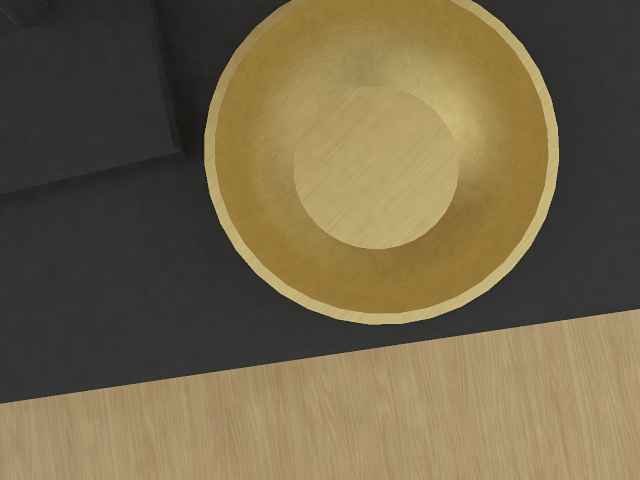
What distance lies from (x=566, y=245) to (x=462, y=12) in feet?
0.268

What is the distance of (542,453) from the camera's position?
36.55 inches

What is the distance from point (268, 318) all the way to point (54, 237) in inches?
2.95

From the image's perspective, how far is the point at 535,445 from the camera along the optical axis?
929 millimetres

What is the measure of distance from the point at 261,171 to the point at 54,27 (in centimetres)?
8.0

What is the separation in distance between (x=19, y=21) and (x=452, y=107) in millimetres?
138

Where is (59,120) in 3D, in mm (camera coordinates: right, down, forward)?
(-81, -37, 257)

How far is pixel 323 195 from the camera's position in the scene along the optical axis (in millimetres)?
264

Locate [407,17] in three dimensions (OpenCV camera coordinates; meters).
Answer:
(0.027, -0.068, 0.252)

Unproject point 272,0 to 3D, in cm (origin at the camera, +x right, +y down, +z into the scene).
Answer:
(-1.6, -8.0, 27.6)

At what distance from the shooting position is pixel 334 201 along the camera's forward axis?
26.4cm

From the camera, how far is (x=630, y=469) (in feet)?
3.033

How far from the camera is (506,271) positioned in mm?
231

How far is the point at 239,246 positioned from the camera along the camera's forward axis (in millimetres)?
233

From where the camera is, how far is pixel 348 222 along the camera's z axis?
0.263 m

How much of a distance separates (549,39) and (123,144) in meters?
0.143

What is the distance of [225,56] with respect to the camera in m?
0.274

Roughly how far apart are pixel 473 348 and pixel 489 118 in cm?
71.5
